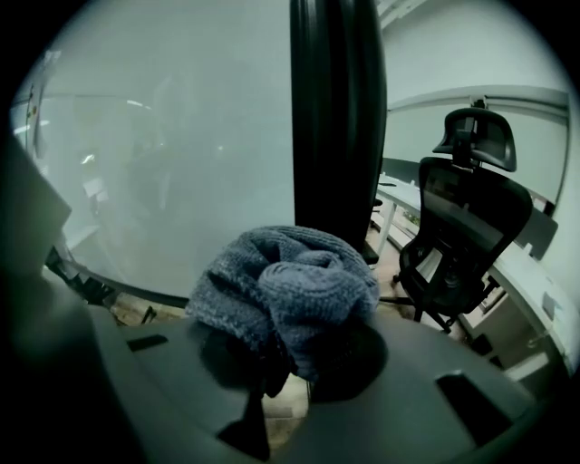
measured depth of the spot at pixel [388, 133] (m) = 1.54
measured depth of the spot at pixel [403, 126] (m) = 1.24
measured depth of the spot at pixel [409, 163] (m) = 1.18
